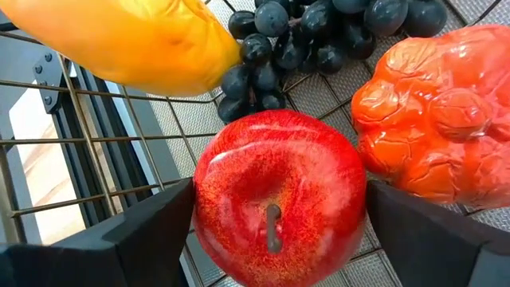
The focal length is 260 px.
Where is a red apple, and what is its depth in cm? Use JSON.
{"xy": [279, 199], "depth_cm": 10.0}
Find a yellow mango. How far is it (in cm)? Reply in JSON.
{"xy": [127, 40], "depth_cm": 11.5}
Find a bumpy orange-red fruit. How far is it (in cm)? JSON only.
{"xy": [438, 119], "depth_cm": 10.2}
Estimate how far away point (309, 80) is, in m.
0.179
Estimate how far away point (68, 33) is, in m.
0.108
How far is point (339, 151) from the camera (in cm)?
9.9
